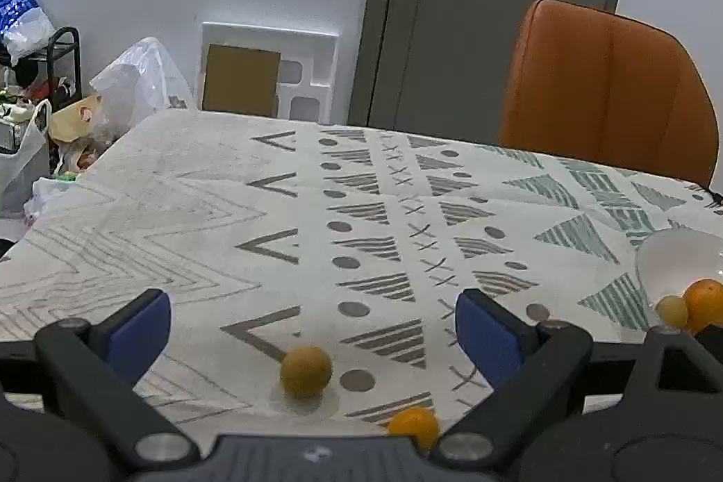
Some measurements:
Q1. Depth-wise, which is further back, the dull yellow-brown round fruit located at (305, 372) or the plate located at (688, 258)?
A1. It's the plate.

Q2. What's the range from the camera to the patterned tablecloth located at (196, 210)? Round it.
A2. Approximately 0.37 meters.

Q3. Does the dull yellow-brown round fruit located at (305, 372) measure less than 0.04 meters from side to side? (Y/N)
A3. Y

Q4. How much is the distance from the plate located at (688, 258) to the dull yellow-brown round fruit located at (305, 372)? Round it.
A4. That's roughly 0.33 meters.

